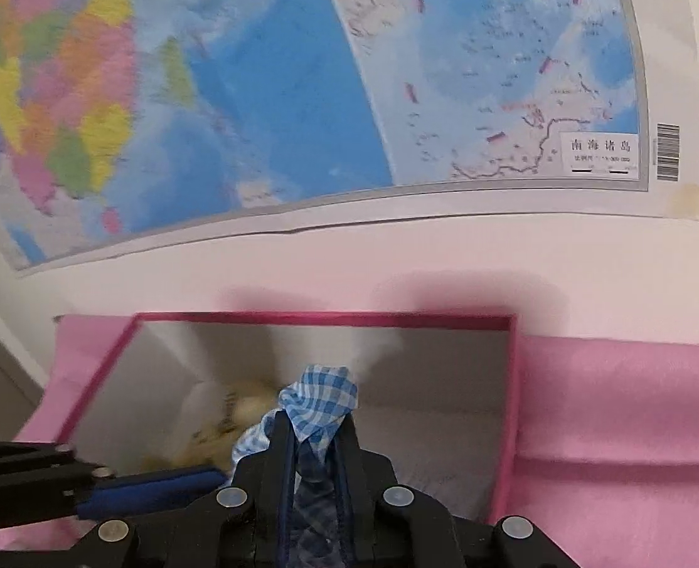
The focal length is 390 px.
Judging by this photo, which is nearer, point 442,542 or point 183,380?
point 442,542

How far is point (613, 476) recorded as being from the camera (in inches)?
6.62

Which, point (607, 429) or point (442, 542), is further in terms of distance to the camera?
point (607, 429)

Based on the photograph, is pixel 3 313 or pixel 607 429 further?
pixel 3 313

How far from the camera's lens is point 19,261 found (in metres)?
0.500

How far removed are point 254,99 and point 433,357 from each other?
0.556 ft

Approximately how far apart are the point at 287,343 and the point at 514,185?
6.31 inches

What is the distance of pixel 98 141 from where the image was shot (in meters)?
0.249

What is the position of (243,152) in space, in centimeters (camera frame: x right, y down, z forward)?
(-6.2, -8.1, 21.7)

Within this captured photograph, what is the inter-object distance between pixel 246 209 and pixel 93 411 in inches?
7.55

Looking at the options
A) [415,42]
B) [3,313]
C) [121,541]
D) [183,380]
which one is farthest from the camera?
[3,313]

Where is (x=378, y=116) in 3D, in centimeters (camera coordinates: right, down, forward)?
(1.5, -8.2, 17.7)

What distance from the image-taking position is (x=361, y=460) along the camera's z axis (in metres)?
0.090

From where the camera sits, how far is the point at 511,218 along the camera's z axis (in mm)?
186

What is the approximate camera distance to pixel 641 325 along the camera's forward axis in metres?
0.182

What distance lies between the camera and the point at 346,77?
0.168m

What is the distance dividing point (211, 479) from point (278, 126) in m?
0.177

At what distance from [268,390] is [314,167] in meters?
0.161

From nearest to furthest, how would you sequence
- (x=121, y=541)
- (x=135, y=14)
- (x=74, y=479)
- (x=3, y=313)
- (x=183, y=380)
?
1. (x=121, y=541)
2. (x=74, y=479)
3. (x=135, y=14)
4. (x=183, y=380)
5. (x=3, y=313)

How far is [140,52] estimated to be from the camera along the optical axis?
0.186m

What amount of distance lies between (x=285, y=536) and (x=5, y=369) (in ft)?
5.052

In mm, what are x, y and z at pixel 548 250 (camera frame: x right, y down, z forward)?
(106, -20, 187)

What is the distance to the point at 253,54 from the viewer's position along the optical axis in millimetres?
172
